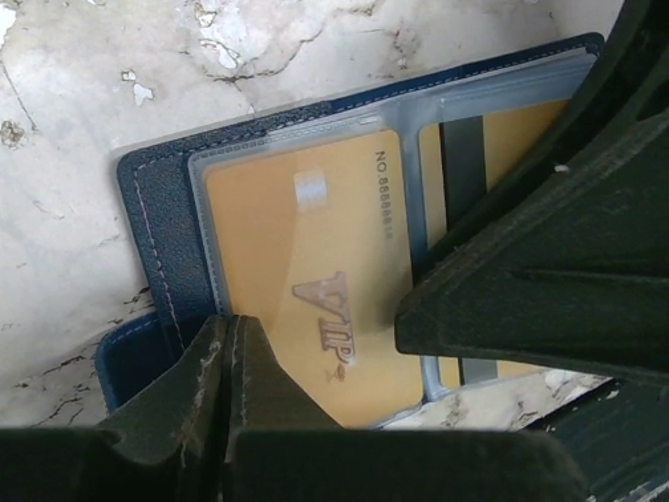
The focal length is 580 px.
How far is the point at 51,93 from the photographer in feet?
0.398

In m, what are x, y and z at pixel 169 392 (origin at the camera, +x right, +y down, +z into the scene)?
(-0.027, 0.023, 0.090)

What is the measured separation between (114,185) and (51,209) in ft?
0.051

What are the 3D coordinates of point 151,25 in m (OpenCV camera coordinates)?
(-0.043, -0.052, 0.129)

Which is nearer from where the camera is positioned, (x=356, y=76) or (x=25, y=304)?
(x=25, y=304)

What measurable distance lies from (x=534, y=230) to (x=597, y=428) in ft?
0.492

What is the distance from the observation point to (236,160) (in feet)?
0.466

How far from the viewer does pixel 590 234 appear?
140 mm

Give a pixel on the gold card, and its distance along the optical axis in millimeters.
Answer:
(297,245), 152 millimeters

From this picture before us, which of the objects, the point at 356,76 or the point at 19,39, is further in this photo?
the point at 356,76

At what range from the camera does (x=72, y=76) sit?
12.3 cm

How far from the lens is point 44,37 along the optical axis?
0.388ft

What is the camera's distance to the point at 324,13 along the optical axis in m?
0.151

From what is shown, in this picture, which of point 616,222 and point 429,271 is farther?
point 429,271

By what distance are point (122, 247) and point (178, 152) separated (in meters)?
0.027

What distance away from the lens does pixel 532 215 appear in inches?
5.47

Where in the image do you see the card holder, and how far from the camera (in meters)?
(157, 215), 0.137 meters

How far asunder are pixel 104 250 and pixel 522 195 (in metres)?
0.108

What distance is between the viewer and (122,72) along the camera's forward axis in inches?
5.05
